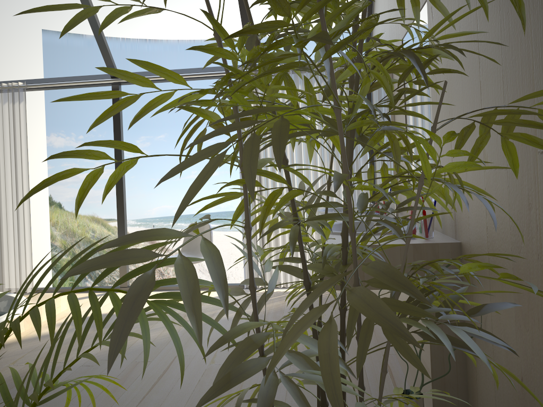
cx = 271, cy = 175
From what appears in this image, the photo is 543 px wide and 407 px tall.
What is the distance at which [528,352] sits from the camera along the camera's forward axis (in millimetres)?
1241

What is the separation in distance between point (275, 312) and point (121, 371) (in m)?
1.34

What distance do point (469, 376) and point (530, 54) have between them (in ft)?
4.04

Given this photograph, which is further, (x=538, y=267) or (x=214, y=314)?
(x=214, y=314)

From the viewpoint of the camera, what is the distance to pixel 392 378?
2.41 m

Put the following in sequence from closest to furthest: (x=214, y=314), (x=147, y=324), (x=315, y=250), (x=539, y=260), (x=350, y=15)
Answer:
1. (x=350, y=15)
2. (x=147, y=324)
3. (x=315, y=250)
4. (x=539, y=260)
5. (x=214, y=314)

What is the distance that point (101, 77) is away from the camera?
4653 millimetres

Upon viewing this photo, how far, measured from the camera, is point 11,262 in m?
4.62

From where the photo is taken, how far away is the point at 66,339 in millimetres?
3240

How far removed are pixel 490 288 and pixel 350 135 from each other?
103cm

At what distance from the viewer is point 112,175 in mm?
725

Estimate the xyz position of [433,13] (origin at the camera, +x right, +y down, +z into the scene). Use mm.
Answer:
(709, -709, 2055)

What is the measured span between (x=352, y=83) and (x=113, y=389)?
227 cm

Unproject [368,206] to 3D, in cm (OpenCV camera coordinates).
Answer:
(74, 24, 357)

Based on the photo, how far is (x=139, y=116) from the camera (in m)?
0.81

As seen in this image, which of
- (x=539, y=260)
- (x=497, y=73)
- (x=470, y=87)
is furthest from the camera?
(x=470, y=87)

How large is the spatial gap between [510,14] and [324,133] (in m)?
0.87

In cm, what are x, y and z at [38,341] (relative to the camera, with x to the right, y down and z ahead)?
(-161, 114, 323)

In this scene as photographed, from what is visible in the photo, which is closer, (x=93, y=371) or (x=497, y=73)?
(x=497, y=73)

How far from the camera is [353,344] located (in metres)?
2.91

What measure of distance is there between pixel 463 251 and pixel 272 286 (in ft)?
4.03

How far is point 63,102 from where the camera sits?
1352cm

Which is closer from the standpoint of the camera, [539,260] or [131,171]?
[539,260]
